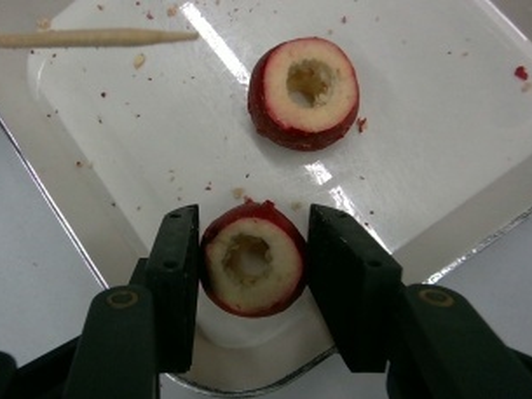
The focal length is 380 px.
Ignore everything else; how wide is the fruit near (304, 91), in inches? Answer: 1.1 in
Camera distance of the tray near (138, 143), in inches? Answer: 5.0 in
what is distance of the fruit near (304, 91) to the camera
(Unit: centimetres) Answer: 10.6 cm
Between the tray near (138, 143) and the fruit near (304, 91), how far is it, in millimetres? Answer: 56 mm
